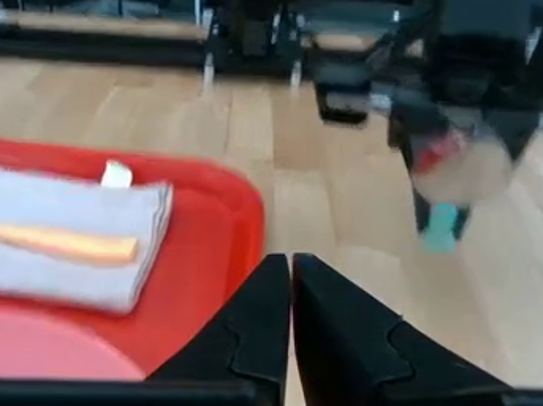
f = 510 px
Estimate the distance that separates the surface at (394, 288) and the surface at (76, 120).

About 34.4 cm

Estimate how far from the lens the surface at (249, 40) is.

About 62.1 cm

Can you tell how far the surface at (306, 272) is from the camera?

About 9.4 cm

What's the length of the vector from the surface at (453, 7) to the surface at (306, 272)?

About 26.2 cm

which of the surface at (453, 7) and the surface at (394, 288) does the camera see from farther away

The surface at (394, 288)

